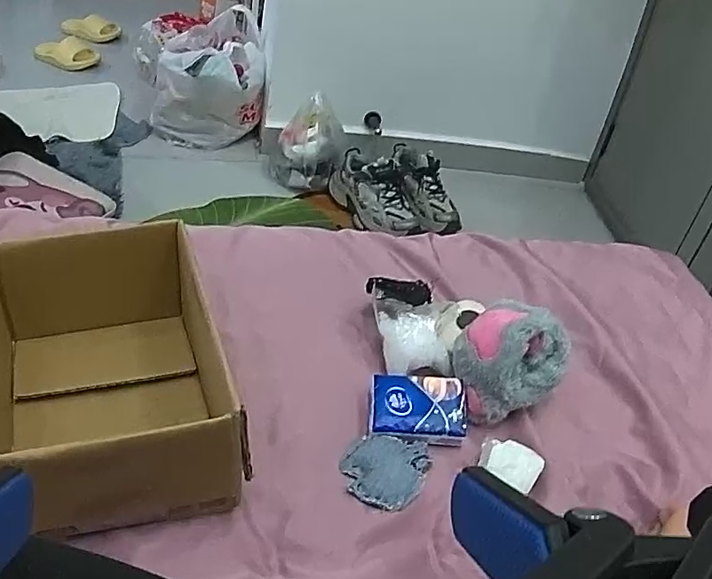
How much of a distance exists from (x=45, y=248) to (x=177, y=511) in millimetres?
215

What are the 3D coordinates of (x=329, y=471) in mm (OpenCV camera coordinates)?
(-16, 126, 448)

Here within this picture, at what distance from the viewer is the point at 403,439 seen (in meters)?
0.472

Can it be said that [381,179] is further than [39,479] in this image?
Yes

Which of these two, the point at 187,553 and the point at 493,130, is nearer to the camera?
the point at 187,553

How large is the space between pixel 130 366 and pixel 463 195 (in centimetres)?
125.3

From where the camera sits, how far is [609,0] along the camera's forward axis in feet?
4.702

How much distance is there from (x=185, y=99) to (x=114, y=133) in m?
0.227

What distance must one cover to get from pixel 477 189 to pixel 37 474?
146.3cm

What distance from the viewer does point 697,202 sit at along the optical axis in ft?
4.391

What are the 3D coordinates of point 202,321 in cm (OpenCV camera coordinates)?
(-9.8, 2.1, 41.9)

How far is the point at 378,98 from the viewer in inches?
61.52

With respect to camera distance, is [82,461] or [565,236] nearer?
[82,461]

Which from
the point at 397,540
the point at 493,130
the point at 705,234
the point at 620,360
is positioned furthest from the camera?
the point at 493,130

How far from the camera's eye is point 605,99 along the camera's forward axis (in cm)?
162.8

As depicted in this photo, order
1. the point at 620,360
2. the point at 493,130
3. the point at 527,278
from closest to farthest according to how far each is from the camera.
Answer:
the point at 620,360, the point at 527,278, the point at 493,130

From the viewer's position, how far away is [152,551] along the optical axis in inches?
14.50

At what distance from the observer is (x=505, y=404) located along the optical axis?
1.605ft

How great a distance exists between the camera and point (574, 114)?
165.1 cm

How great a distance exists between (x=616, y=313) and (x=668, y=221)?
970 millimetres

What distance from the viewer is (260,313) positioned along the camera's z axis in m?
0.552

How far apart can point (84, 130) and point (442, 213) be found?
87.9 centimetres

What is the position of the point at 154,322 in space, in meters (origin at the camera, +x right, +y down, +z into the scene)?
(-0.159, 0.026, 0.507)
